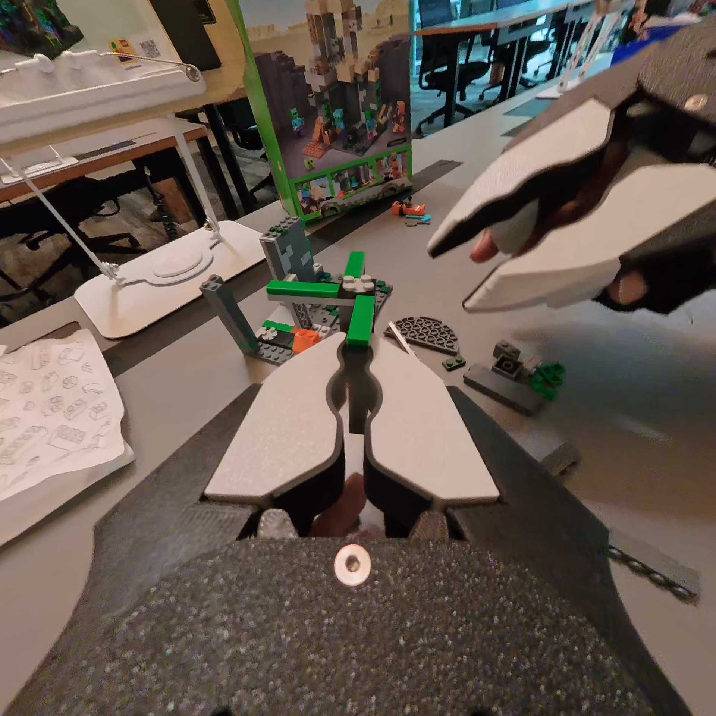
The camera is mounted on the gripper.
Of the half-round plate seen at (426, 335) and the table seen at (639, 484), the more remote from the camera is the half-round plate.
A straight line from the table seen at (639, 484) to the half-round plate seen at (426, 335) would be 16 centimetres long.
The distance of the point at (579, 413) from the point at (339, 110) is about 42 centimetres.
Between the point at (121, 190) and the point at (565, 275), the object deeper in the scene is the point at (121, 190).
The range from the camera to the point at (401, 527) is 16 centimetres.
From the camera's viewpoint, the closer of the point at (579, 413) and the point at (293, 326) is the point at (579, 413).
